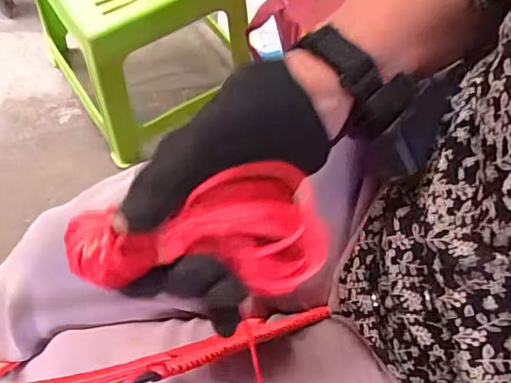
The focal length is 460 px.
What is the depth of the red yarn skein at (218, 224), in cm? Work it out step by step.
Endpoints: (71, 271), (313, 200)
Actual size ≈ 12.5 cm
Apparent size = √((313 − 71)² + (271 − 200)²) = 252 px
Distance = focal length × actual size ÷ apparent size = 460 × 12.5 ÷ 252 = 22.8 cm
